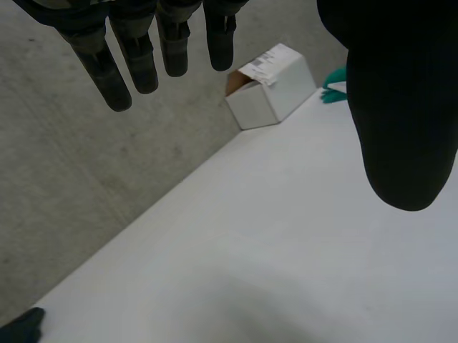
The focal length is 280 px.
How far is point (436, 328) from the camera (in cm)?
18.2
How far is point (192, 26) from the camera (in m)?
0.772
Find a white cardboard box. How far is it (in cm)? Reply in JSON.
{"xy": [270, 86], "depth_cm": 72.0}
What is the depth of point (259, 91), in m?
0.726
